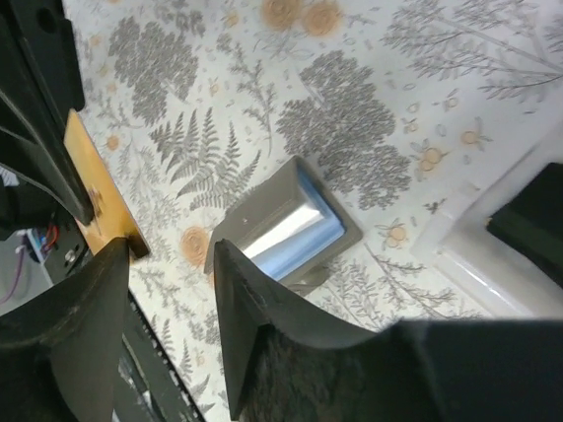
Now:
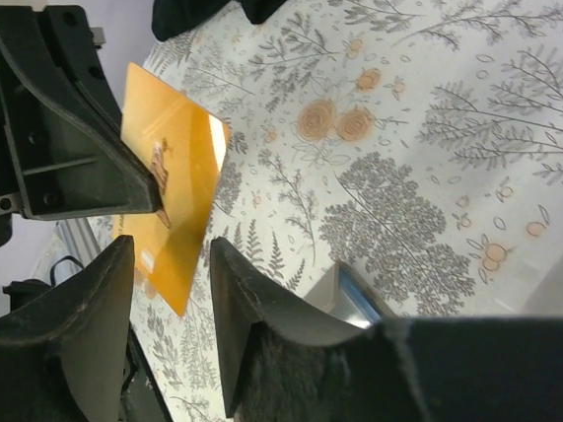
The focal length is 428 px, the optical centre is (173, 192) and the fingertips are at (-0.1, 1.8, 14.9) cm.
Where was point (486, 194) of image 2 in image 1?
[435, 103]
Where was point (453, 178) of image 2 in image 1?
[408, 85]
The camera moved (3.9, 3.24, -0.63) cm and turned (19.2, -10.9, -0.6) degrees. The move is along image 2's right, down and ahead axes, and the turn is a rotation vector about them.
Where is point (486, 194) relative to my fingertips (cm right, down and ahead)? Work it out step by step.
Same point in image 1: (435, 103)
Lens distortion: small
Without the rotation = (435, 103) rotated by (-19.2, 10.9, 0.6) degrees = (559, 250)
Disparity in x = 559 − 486 = 73 px
Pixels from centre = 559 − 173 = 386 px
Depth = (focal length × move right − pixels from centre × move ahead) ÷ disparity = (428 × 3.9 − 386 × (-0.63)) ÷ 73 = (1669.2 − (-243.18)) ÷ 73 = 1912.38 ÷ 73 = 26.2 cm
Right of the camera ≈ 19.4 cm
Down from the camera ≈ 0.2 cm
Offset = (right, down, depth) − fingertips = (19.4, 0.2, 26.2) − (-0.1, 1.8, 14.9) = (19.5, -1.6, 11.3) cm
Between the fingers? no
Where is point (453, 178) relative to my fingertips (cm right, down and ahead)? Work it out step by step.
Same point in image 1: (408, 85)
Lens distortion: small
Without the rotation = (408, 85) rotated by (-19.2, 10.9, 0.6) degrees = (520, 230)
Disparity in x = 520 − 453 = 67 px
Pixels from centre = 520 − 173 = 347 px
Depth = (focal length × move right − pixels from centre × move ahead) ÷ disparity = (428 × 3.9 − 347 × (-0.63)) ÷ 67 = (1669.2 − (-218.61)) ÷ 67 = 1887.81 ÷ 67 = 28.2 cm
Right of the camera ≈ 18.6 cm
Down from the camera ≈ -0.9 cm
Offset = (right, down, depth) − fingertips = (18.6, -0.9, 28.2) − (-0.1, 1.8, 14.9) = (18.7, -2.7, 13.3) cm
Between the fingers? no
